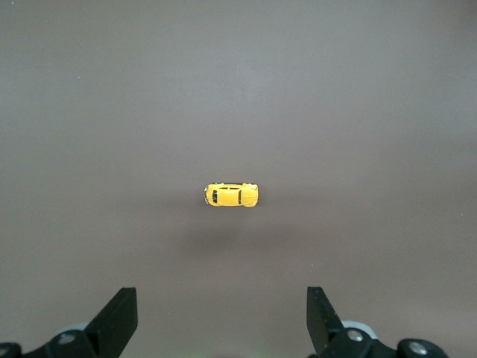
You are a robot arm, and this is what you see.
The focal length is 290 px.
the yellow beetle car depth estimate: 0.572 metres
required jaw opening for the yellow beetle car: 0.043 metres
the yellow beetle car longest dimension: 0.108 metres
